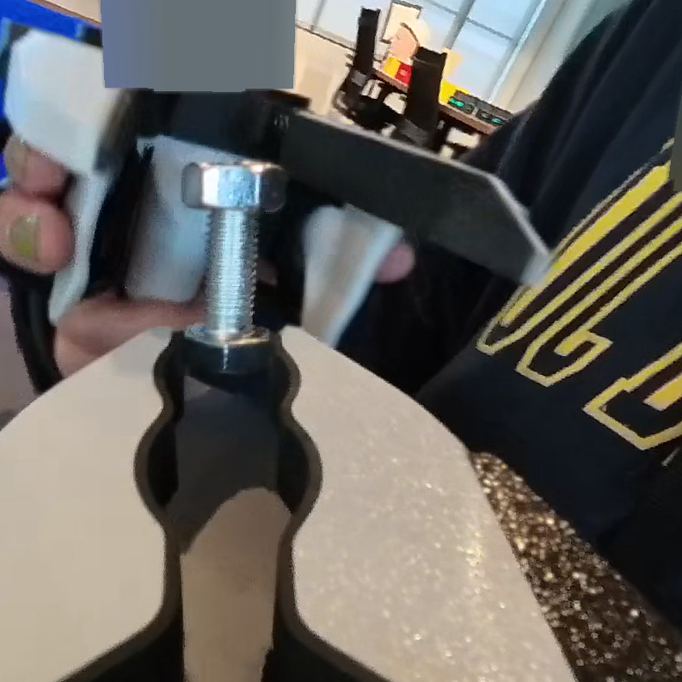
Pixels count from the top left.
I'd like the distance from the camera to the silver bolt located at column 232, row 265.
13 centimeters

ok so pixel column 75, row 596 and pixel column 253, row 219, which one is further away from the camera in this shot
pixel column 253, row 219

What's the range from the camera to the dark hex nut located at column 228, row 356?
13 centimeters

